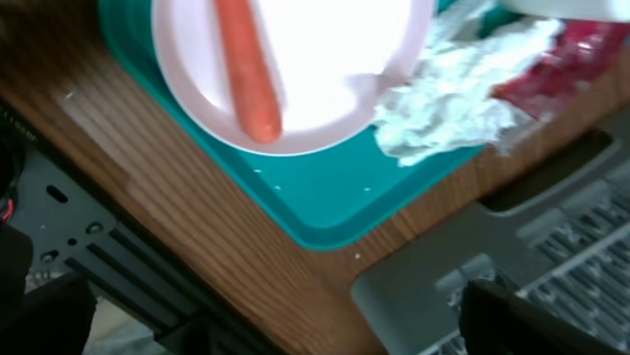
> Relative to my fingertips, how far to the side is the carrot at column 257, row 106? Tell me briefly.
Maybe 1.3 cm to the left.
> I need the distance between the fingertips and the white napkin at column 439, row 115. Tell me briefly.
24.1 cm.
> From the fingertips, how far forward (along the gripper axis) is the carrot? Tell me briefly.
16.5 cm from the fingertips.
